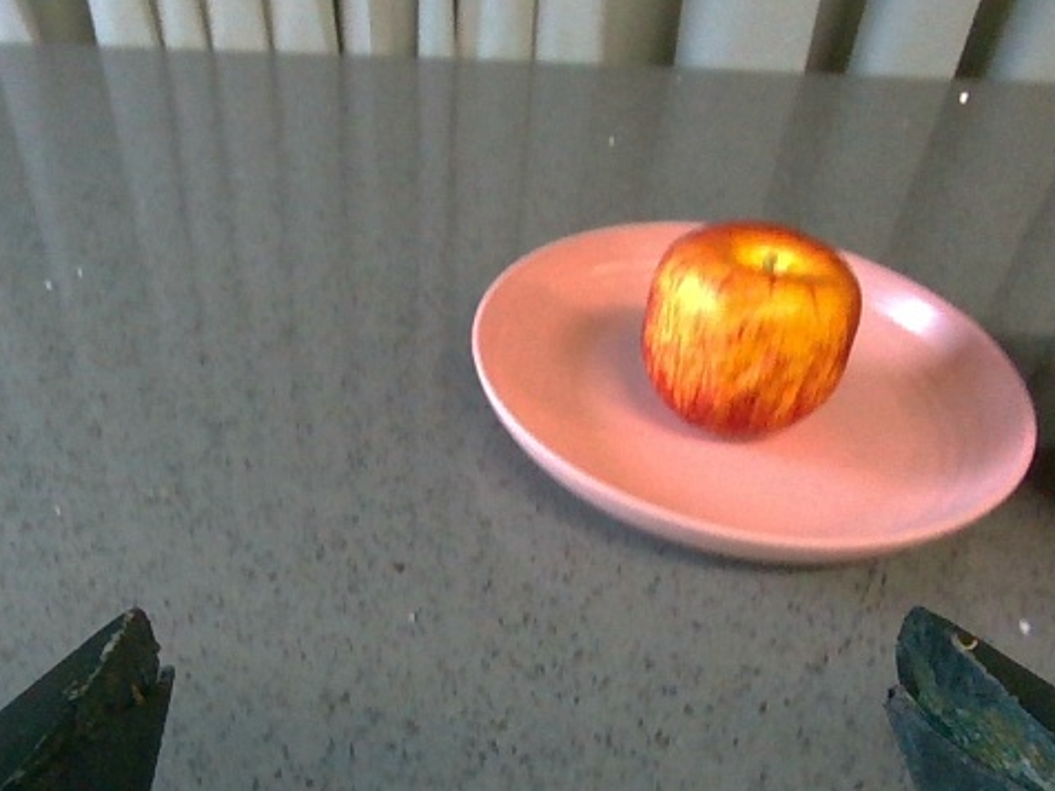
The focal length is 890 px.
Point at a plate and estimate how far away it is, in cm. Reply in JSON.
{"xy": [916, 446], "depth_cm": 31.1}
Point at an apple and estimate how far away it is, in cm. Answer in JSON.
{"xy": [754, 302], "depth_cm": 27.6}
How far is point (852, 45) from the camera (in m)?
0.670
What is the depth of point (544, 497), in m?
0.298
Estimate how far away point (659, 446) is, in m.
0.314
